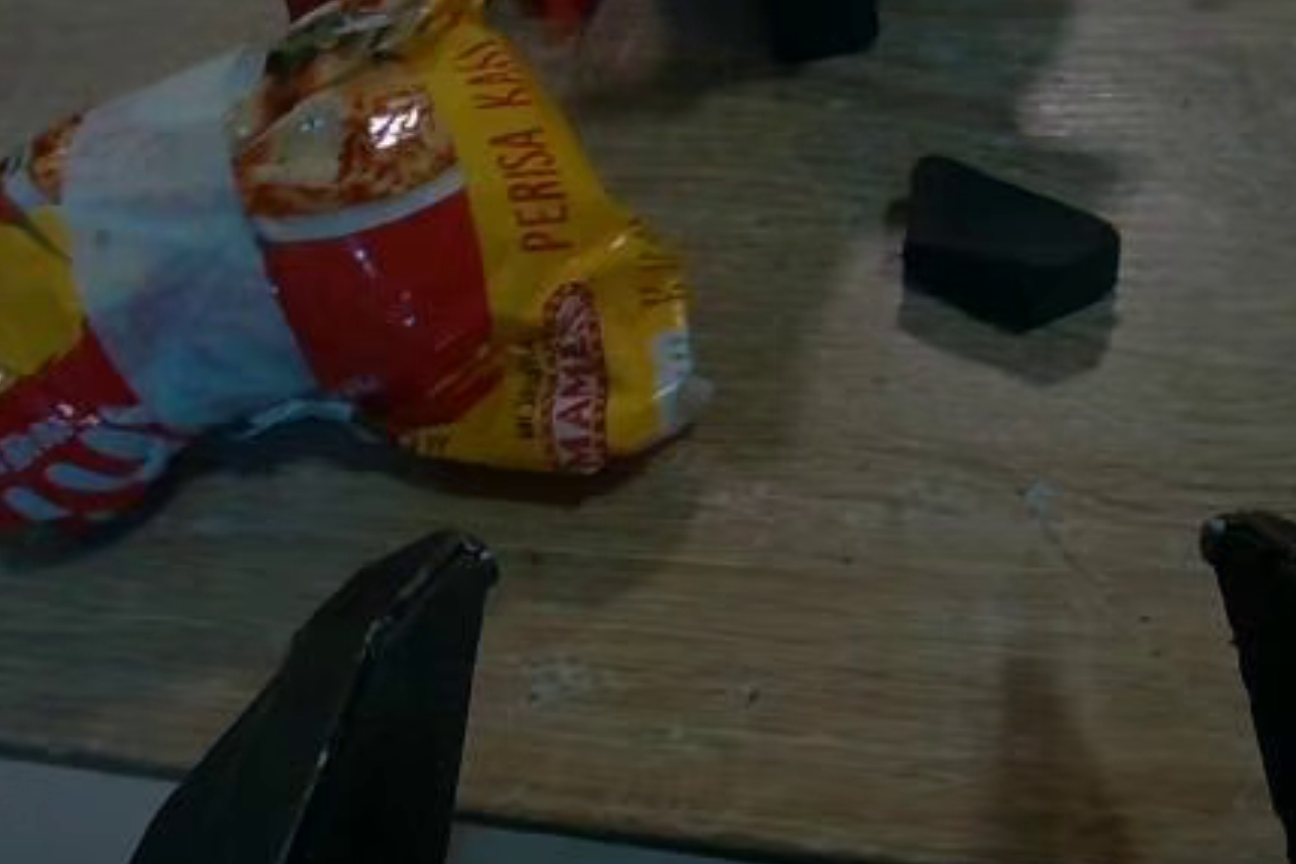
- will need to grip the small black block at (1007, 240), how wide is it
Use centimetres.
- 2.0 cm.
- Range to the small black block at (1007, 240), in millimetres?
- 173 mm.
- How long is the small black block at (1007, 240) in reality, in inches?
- 1.2 in.
